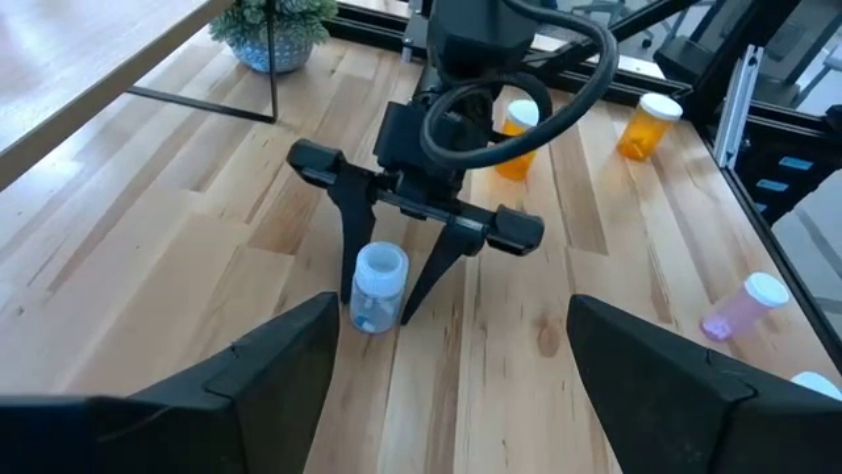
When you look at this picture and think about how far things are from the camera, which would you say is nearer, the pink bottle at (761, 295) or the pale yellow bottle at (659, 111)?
pink bottle
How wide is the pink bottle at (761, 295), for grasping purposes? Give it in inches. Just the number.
1.1
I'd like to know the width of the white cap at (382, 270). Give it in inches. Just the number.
1.3
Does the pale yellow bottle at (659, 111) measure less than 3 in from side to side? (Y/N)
Y.
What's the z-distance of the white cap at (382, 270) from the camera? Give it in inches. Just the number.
10.7
